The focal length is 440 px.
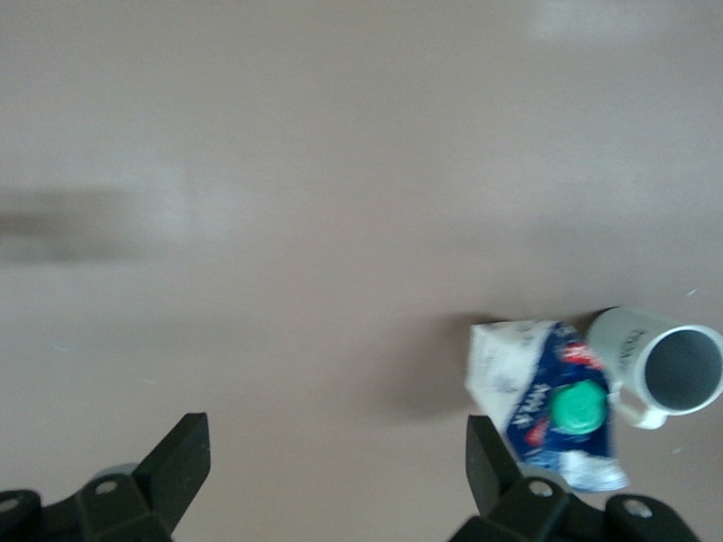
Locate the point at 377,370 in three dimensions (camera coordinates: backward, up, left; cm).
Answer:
(-48.2, -10.4, -1.4)

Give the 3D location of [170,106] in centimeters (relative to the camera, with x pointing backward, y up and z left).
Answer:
(-44.2, 17.2, 19.8)

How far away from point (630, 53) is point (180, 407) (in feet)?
1.989

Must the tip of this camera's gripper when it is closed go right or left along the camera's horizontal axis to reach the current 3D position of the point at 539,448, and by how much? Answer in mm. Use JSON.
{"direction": "right", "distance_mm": 142}

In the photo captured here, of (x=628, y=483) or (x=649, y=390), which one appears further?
(x=628, y=483)

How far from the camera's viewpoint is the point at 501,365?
16.08 inches

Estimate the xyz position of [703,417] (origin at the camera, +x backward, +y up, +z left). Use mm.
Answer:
(-496, -161, -386)

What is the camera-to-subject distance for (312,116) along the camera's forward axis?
0.445m

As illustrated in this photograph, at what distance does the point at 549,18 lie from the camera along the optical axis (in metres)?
0.437

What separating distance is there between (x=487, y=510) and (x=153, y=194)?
44.6 cm

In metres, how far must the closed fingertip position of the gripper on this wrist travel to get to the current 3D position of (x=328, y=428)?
0.344

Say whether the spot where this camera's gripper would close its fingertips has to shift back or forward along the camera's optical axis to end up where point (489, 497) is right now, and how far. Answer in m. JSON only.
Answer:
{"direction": "back", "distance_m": 0.042}

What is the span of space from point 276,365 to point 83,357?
211 millimetres

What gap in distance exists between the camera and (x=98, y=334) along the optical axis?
18.55 inches

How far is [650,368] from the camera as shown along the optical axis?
466 mm

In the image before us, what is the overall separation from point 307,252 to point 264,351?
0.119 meters

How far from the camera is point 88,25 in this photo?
0.430m

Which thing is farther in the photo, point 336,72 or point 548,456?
point 336,72

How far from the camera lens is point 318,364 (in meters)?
0.479

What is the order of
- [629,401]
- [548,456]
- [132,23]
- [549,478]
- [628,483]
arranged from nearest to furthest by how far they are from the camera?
1. [549,478]
2. [548,456]
3. [132,23]
4. [629,401]
5. [628,483]

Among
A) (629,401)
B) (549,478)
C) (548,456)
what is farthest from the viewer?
(629,401)

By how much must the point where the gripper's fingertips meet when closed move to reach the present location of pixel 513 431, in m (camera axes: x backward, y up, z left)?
(-0.199, -0.068, -0.134)

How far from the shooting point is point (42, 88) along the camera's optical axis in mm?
437

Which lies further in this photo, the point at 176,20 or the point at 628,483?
the point at 628,483

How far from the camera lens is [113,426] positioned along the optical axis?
48.5cm

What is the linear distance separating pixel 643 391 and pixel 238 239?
0.416m

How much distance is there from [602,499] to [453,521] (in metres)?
0.173
